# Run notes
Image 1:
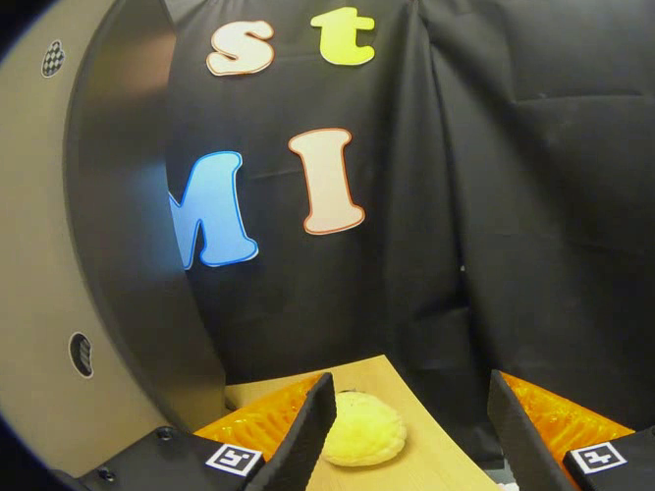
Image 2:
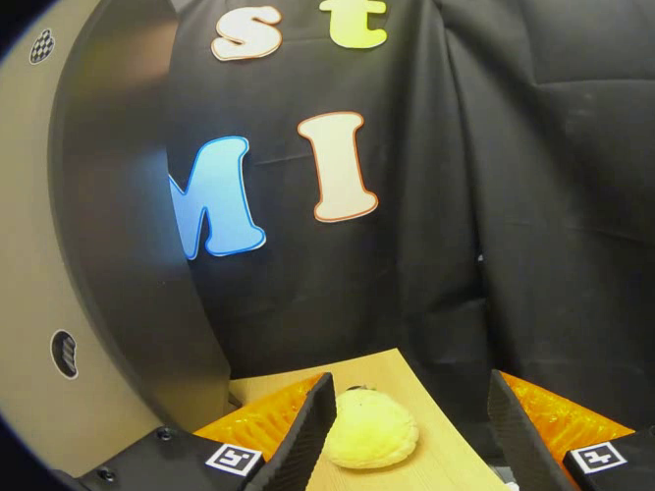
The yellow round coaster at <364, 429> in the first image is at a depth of 16.8 inches.
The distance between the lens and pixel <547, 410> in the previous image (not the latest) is 3.3 inches.
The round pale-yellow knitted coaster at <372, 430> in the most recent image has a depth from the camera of 15.6 inches.
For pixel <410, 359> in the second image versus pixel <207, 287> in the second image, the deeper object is pixel <410, 359> in the second image.
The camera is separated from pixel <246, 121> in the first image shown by 29.0 inches.
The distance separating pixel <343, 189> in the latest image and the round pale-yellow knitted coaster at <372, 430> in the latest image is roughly 23.8 inches.
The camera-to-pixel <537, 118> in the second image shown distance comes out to 19.6 inches.
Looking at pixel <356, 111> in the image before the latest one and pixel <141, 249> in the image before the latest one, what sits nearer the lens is pixel <141, 249> in the image before the latest one.
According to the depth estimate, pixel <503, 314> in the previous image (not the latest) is 24.9 inches from the camera.
